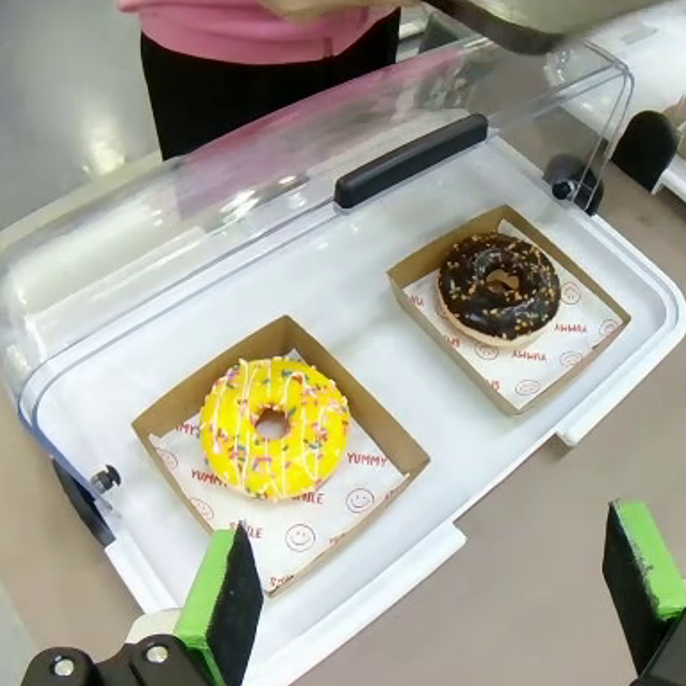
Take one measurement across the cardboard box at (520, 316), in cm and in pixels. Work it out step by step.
Physical span: about 14.5 cm
Edge pixels: (442, 235), (576, 374)
Span in the image = sqrt((576 - 442)^2 + (374 - 235)^2) = 193 px
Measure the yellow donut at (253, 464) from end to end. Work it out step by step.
Physical span: about 9.3 cm
Edge pixels: (200, 428), (348, 428)
Span in the image = 348 - 200 = 148 px
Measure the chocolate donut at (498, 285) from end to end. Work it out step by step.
Physical span: about 9.1 cm
Edge pixels: (439, 289), (558, 289)
Span in the image = 558 - 439 = 119 px
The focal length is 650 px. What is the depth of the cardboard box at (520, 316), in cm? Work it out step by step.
Distance from the camera = focal length * physical span / span in the image = 650 * 14.5 / 193 = 48.8 cm
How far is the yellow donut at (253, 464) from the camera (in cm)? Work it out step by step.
Distance from the camera = focal length * physical span / span in the image = 650 * 9.3 / 148 = 40.8 cm
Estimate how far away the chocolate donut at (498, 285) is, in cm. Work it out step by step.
Distance from the camera = focal length * physical span / span in the image = 650 * 9.1 / 119 = 49.7 cm
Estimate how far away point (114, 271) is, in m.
0.27
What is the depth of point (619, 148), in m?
0.60
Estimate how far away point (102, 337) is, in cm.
24.7
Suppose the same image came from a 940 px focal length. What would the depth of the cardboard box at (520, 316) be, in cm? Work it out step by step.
Distance from the camera = focal length * physical span / span in the image = 940 * 14.5 / 193 = 70.6 cm
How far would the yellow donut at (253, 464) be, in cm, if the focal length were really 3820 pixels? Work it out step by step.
Distance from the camera = focal length * physical span / span in the image = 3820 * 9.3 / 148 = 240.0 cm
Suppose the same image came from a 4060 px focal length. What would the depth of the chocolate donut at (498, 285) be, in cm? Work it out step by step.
Distance from the camera = focal length * physical span / span in the image = 4060 * 9.1 / 119 = 310.5 cm
